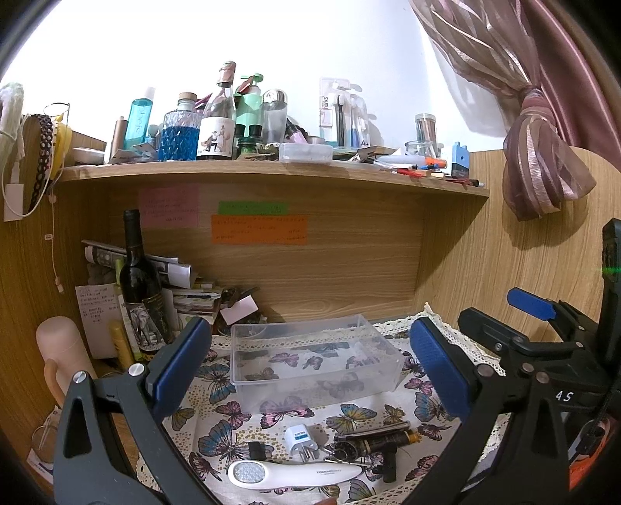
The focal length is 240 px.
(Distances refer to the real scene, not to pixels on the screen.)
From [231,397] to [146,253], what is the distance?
35.4 centimetres

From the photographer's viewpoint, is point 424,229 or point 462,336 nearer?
point 462,336

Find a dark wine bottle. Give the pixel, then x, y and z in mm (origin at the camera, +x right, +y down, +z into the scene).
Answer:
[140,288], at (-249, 54, 281)

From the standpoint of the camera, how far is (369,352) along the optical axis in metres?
0.420

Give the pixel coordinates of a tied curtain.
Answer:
(543, 155)

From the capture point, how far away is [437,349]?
0.078 metres

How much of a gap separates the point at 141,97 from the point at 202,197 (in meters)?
0.249

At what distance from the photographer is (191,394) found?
294 millimetres

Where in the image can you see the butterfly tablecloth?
(217, 435)

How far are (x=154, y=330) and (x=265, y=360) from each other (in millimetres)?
212

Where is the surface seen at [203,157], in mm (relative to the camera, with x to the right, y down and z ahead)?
(-142, -123, 276)

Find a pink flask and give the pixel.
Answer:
(64, 350)

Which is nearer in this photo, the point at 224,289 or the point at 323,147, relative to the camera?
the point at 323,147

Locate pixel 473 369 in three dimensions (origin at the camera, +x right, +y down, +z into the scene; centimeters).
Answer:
(5.7, 4.2, 6.2)

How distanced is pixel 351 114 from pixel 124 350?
25.41 inches

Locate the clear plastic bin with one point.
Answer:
[314,361]

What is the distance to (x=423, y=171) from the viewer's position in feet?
1.060

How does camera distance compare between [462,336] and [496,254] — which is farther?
[462,336]

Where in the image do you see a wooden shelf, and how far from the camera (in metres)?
[272, 171], 0.272 metres

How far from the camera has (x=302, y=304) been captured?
21.77 inches

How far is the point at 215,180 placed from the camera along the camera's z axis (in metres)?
0.387

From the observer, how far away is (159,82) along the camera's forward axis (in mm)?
364

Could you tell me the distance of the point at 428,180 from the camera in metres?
0.323
